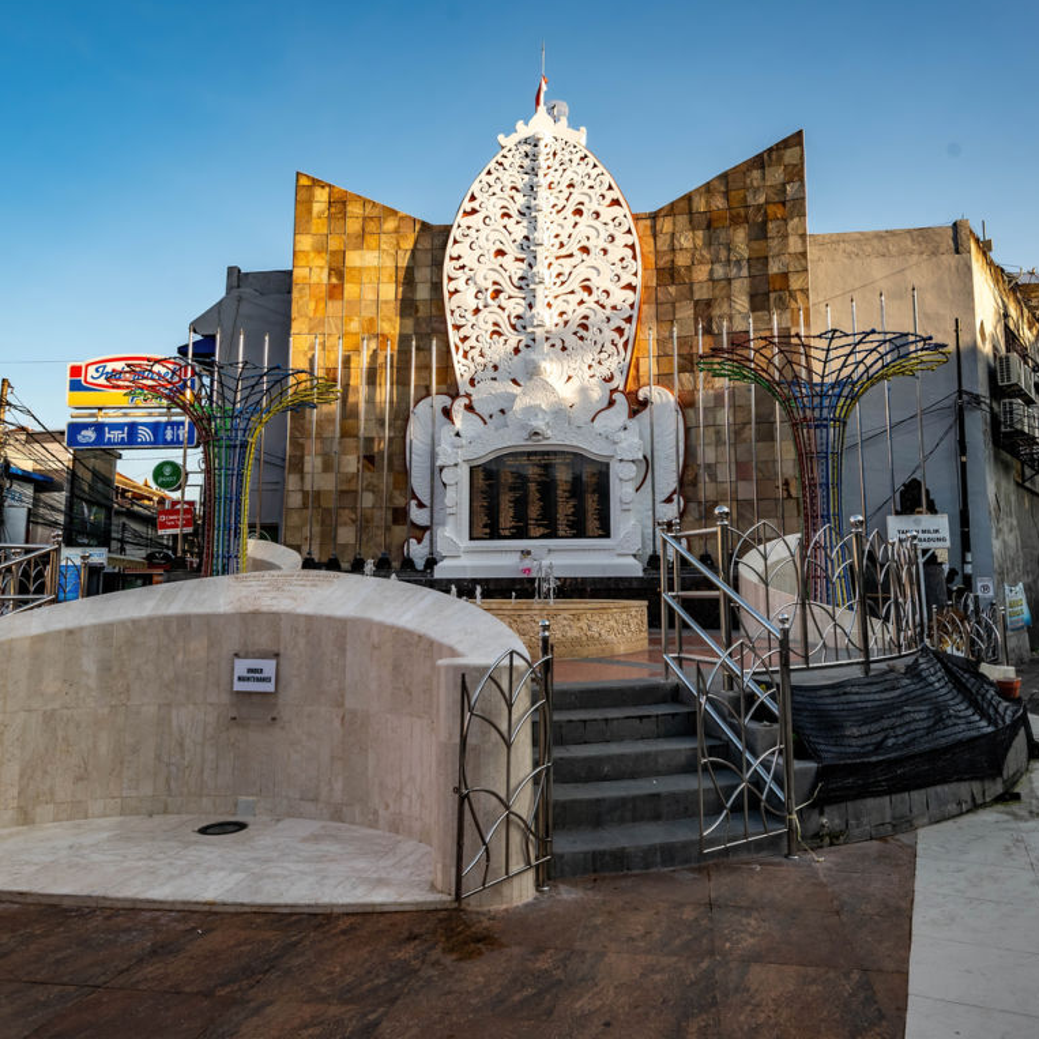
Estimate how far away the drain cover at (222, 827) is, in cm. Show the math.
Opposite edges: (197, 830), (247, 826)
True size ≈ 34.3 cm
Apparent size = sqrt((247 - 197)^2 + (830 - 826)^2) = 50 px
Focal length ≈ 810 px
Distance from the camera = focal length * true size / apparent size = 810 * 34.3 / 50 = 555.7 cm
